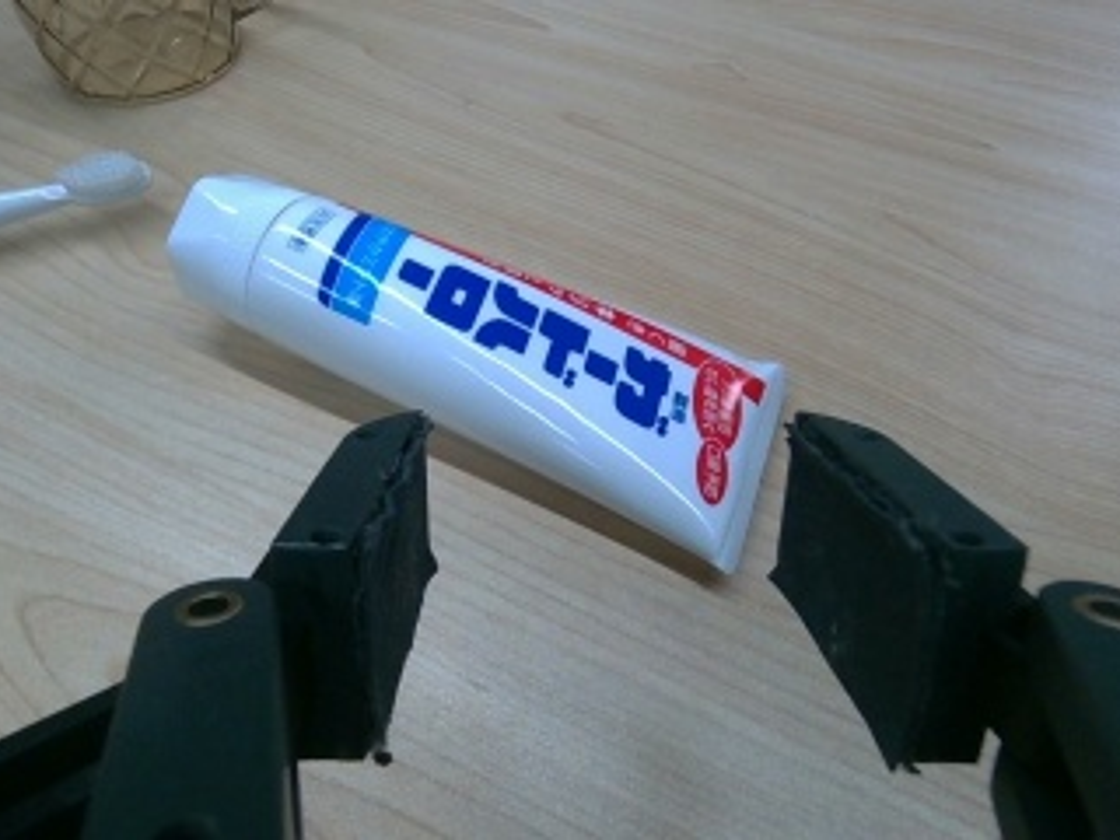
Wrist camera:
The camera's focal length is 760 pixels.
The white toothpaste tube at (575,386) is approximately 1.6 in in width.
